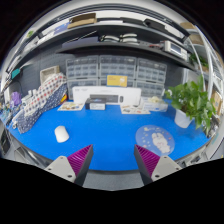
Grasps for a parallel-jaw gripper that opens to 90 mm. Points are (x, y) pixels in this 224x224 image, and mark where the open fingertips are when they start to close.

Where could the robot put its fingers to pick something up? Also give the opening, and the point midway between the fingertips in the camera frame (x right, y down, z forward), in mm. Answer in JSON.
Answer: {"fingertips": [[54, 138], [68, 131]], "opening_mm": 83, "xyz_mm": [-246, 113, 362]}

